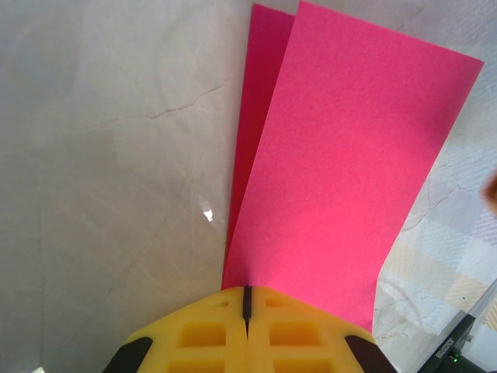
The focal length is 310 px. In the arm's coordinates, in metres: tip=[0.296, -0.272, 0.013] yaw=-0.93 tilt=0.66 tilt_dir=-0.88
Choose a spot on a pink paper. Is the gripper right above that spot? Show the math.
Pink paper: at (368, 100)
Going straight down, the gripper lands at: (243, 299)
Offset right in the image: about 0.043 m
Offset up in the image: about 0.056 m
Image right, in the arm's axes = (cos(yaw), sin(yaw)) = (cos(-0.93), sin(-0.93)) = (0.598, -0.802)
Image up, in the arm's axes = (-sin(yaw), cos(yaw)) = (0.802, 0.598)
Move = offset right * image right + offset up * image up = 0.043 * (0.598, -0.802) + 0.056 * (0.802, 0.598) = (0.071, -0.001) m
Target = tip + move = (0.296, -0.272) + (0.071, -0.001) = (0.367, -0.273) m
Distance to move = sqrt(0.071^2 + (-0.001)^2) = 0.071 m
Lined up (within 0.02 m)? 0.071 >= 0.02, so no
